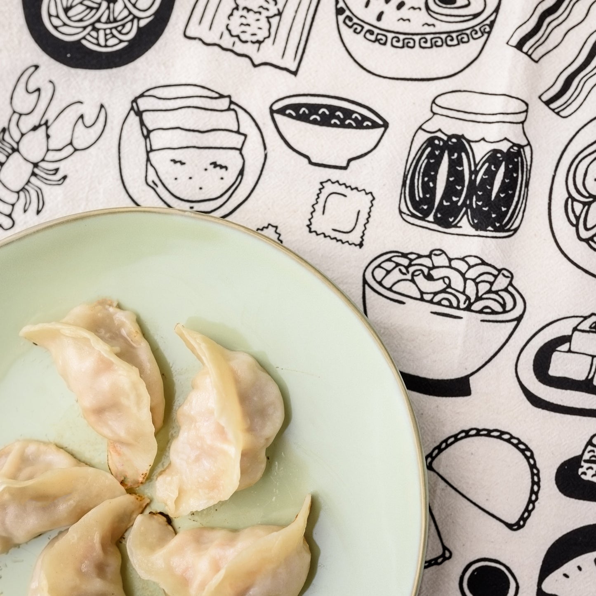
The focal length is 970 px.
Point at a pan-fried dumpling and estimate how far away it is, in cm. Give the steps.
Pixel: (220, 428)
Endpoints: (193, 511), (241, 352)
Size in pixels = sqrt((241 - 193)^2 + (511 - 352)^2) = 166 px
Actual size ≈ 7.5 cm
Distance from the camera = focal length * actual size / size in pixels = 970 * 7.5 / 166 = 43.8 cm
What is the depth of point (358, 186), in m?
0.456
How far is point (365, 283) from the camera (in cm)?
45.3
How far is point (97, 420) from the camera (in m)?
0.445
